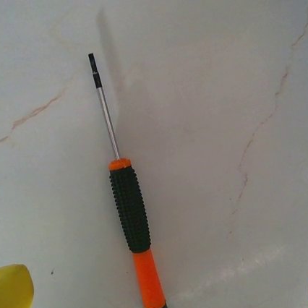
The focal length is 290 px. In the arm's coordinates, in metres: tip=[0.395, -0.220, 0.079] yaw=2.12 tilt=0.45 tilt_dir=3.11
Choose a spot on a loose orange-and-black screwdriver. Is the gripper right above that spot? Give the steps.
Loose orange-and-black screwdriver: at (131, 217)
Spot straight below the gripper: (145, 237)
Gap right in the picture ≈ -0.006 m
Gap up in the picture ≈ 0.011 m
Picture right, in the arm's axes = (cos(yaw), sin(yaw)) = (cos(2.12), sin(2.12)) = (-0.522, 0.853)
Picture up, in the arm's axes = (-sin(yaw), cos(yaw)) = (-0.853, -0.522)
Move = gap right × picture right + gap up × picture up = -0.006 × (-0.522, 0.853) + 0.011 × (-0.853, -0.522) = (-0.006, -0.011) m
Target = tip + move = (0.395, -0.220) + (-0.006, -0.011) = (0.389, -0.231) m
Distance to move = √((-0.006)² + (-0.011)²) = 0.013 m
Lined up (within 0.02 m)? 0.013 < 0.02, so yes
